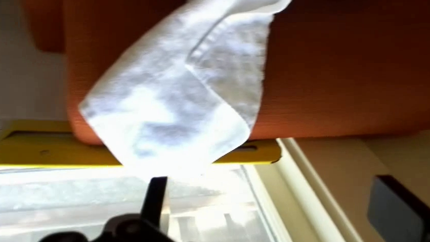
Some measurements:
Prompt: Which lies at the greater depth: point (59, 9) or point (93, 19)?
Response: point (59, 9)

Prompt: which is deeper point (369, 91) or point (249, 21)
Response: point (369, 91)

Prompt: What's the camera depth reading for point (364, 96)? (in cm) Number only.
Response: 51.2

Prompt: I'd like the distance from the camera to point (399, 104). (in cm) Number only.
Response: 52.6

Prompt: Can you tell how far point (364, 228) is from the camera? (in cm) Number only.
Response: 42.4

